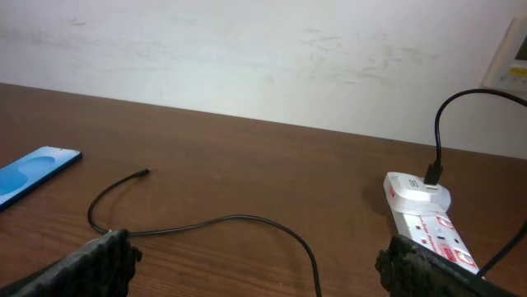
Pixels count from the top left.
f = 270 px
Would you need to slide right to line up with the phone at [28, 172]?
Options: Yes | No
No
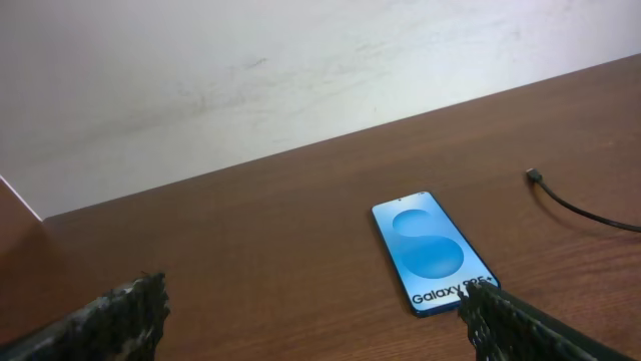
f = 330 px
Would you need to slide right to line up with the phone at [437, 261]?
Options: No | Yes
Yes
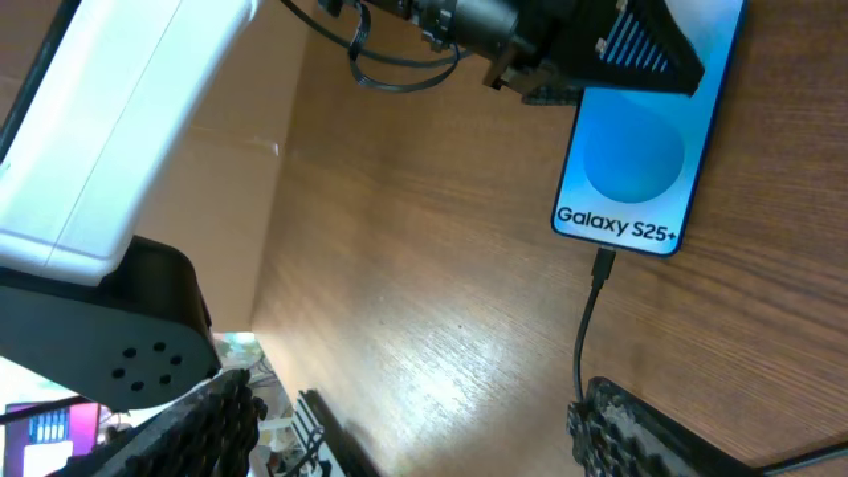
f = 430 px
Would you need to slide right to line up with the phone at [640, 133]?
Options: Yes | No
Yes
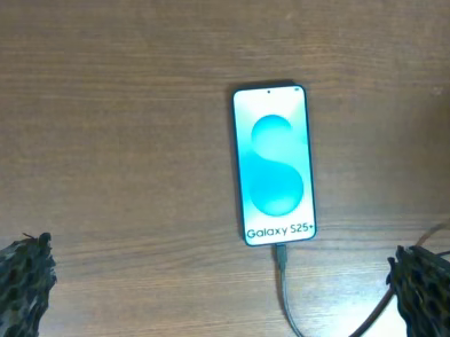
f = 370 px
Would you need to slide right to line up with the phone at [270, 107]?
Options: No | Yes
Yes
